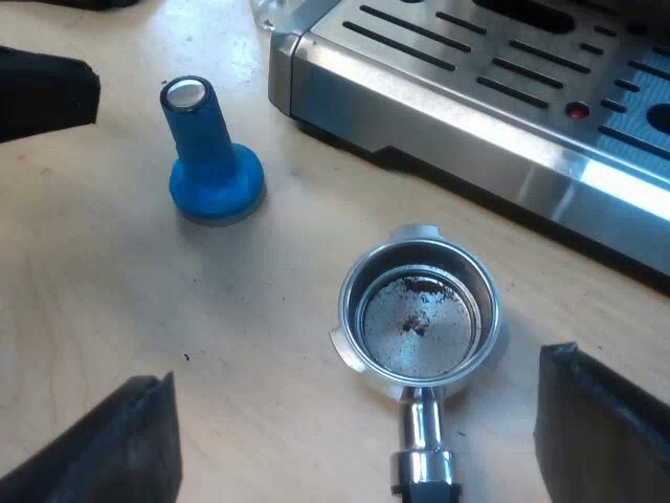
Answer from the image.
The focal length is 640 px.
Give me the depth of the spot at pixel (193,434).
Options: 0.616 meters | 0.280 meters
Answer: 0.280 meters
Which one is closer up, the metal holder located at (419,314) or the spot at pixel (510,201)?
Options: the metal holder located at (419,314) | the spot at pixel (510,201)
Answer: the metal holder located at (419,314)
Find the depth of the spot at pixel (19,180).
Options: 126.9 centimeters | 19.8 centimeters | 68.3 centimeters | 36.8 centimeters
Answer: 36.8 centimeters
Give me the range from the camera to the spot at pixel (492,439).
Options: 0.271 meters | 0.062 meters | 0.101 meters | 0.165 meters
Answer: 0.271 meters
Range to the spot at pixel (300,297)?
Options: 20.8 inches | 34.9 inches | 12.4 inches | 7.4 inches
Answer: 12.4 inches
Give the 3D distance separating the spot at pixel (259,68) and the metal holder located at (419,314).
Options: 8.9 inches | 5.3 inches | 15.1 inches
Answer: 8.9 inches
